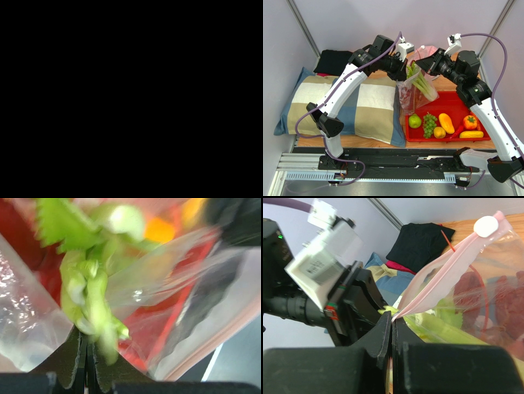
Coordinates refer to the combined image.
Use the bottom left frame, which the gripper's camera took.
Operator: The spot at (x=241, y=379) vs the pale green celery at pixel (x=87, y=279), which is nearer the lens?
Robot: The pale green celery at pixel (x=87, y=279).
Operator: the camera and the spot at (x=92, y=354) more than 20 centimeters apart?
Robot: No.
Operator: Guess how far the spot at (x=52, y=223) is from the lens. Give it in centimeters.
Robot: 11.0 centimeters.
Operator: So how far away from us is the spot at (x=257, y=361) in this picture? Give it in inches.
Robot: 25.6 inches.
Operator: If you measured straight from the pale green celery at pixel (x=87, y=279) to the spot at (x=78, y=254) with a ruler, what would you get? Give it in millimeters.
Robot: 17 millimeters.
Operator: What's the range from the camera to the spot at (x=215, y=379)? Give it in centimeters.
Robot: 59.9 centimeters.
